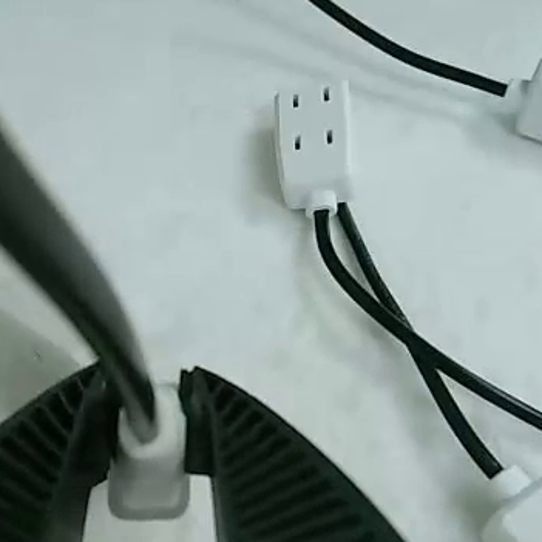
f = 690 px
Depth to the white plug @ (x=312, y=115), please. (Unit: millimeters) About 262 millimeters.
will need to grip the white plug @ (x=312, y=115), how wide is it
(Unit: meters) Roughly 0.026 meters.
